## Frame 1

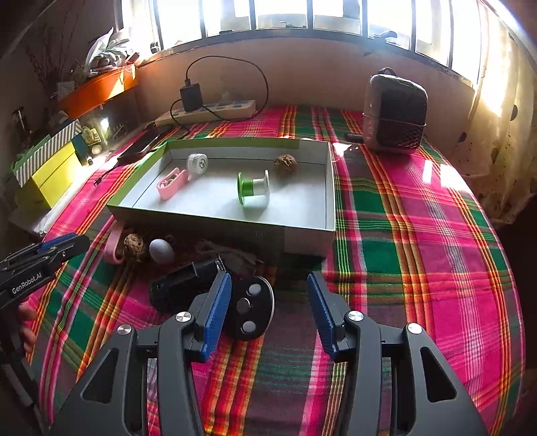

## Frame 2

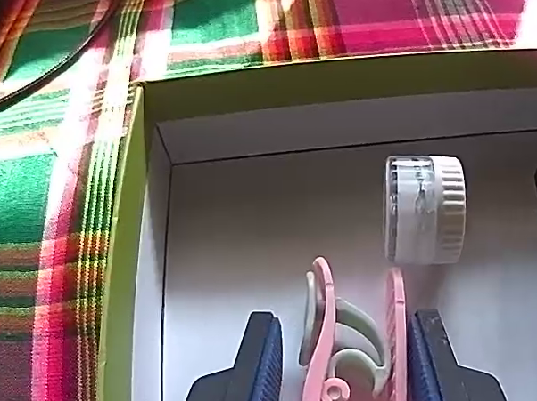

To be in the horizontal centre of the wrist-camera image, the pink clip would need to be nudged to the left.
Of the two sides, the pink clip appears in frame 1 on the left.
